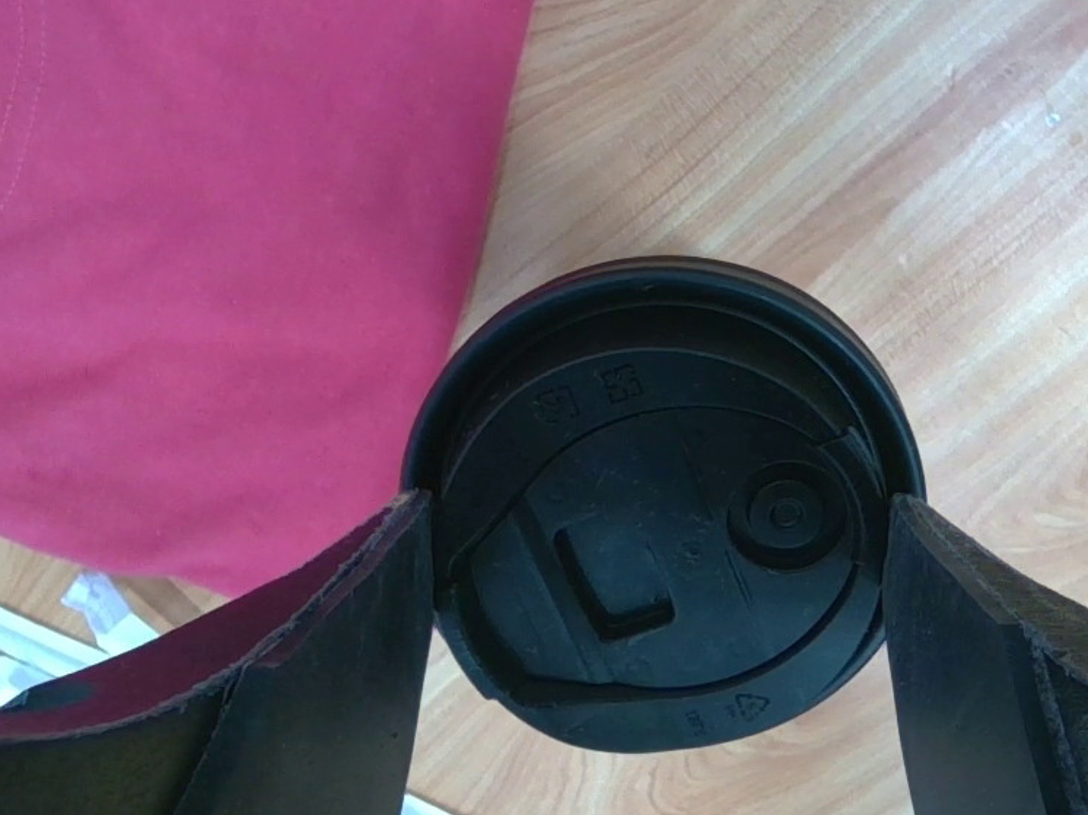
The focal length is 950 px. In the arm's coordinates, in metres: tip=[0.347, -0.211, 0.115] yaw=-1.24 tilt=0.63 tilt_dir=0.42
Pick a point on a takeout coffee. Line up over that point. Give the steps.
Takeout coffee: pixel (665, 442)
Spot straight below the gripper: (664, 527)
Error right in the picture ≈ 0.000 m
Error up in the picture ≈ 0.015 m
Picture right, in the arm's axes = (cos(yaw), sin(yaw)) = (cos(-1.24), sin(-1.24)) = (0.325, -0.946)
Picture up, in the arm's axes = (-sin(yaw), cos(yaw)) = (0.946, 0.325)
Move = error right * picture right + error up * picture up = 0.000 * (0.325, -0.946) + 0.015 * (0.946, 0.325) = (0.014, 0.005) m
Target = tip + move = (0.347, -0.211) + (0.014, 0.005) = (0.361, -0.206) m
Length of the move = sqrt(0.014^2 + 0.005^2) = 0.015 m
Lined up before moving (within 0.02 m)? 0.015 < 0.02, so yes
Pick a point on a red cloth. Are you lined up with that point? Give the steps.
Red cloth: pixel (117, 158)
Spot straight below the gripper: (664, 527)
Error right in the picture ≈ -0.135 m
Error up in the picture ≈ 0.057 m
Picture right, in the arm's axes = (cos(yaw), sin(yaw)) = (cos(-1.24), sin(-1.24)) = (0.325, -0.946)
Picture up, in the arm's axes = (-sin(yaw), cos(yaw)) = (0.946, 0.325)
Move = error right * picture right + error up * picture up = -0.135 * (0.325, -0.946) + 0.057 * (0.946, 0.325) = (0.010, 0.146) m
Target = tip + move = (0.347, -0.211) + (0.010, 0.146) = (0.357, -0.065) m
Length of the move = sqrt(0.010^2 + 0.146^2) = 0.146 m
Lined up (within 0.02 m)? 0.146 >= 0.02, so no
